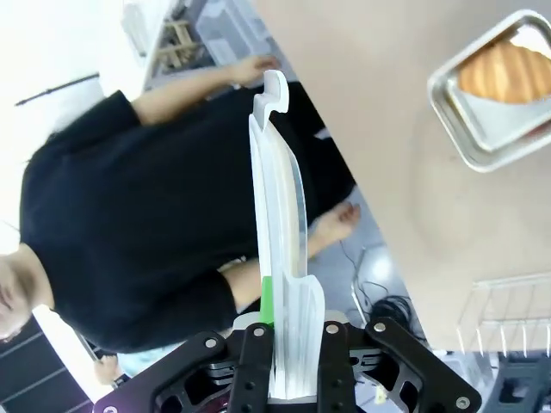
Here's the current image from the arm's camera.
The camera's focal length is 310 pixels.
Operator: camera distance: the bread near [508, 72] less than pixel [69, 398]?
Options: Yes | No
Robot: Yes
